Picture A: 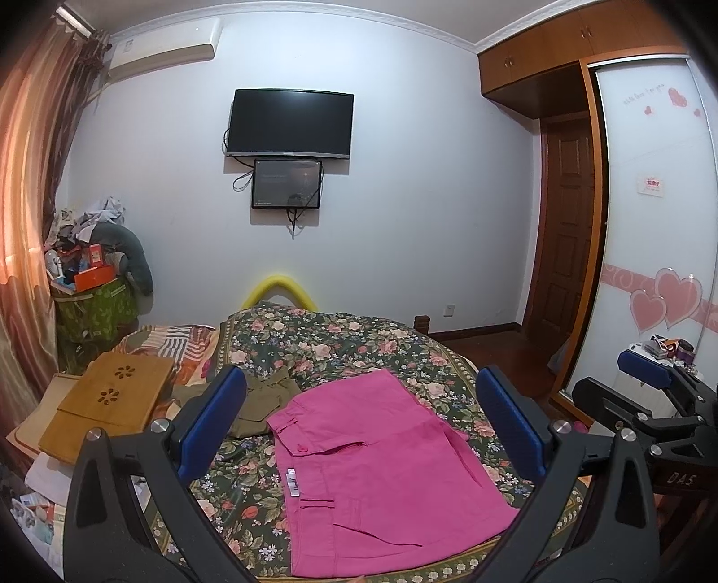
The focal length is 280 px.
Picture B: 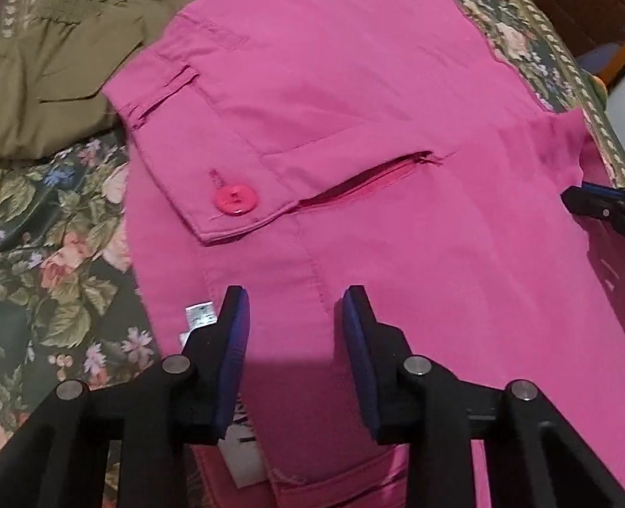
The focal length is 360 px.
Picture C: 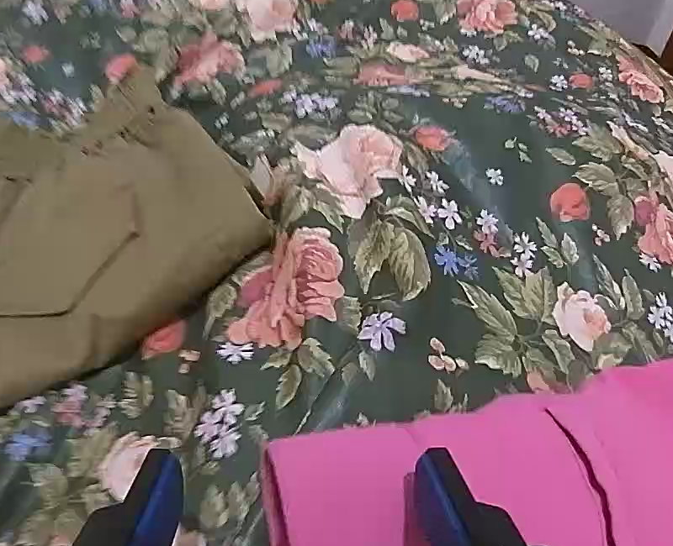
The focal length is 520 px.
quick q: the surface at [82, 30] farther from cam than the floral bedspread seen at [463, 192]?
yes
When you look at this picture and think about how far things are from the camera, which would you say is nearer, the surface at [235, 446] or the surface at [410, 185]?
The surface at [235, 446] is nearer.
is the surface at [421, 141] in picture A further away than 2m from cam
no
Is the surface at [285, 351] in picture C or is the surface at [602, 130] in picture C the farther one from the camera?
the surface at [602, 130] in picture C
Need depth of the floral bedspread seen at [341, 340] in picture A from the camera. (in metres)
0.87m from the camera.
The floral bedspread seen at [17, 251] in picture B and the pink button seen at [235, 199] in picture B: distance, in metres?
My estimate is 0.18m.
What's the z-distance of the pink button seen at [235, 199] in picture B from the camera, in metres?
Roughly 0.14m.
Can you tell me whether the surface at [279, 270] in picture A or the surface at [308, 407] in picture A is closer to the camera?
The surface at [308, 407] in picture A, by the look of it.
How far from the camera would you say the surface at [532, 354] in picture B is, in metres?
Its depth is about 0.15m.
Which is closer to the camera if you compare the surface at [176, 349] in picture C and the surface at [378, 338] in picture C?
Going with the surface at [378, 338] in picture C.
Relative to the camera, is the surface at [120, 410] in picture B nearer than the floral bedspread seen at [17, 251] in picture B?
yes
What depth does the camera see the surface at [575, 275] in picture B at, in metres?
It's 0.18m away.
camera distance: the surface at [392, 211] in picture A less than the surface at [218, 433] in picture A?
no
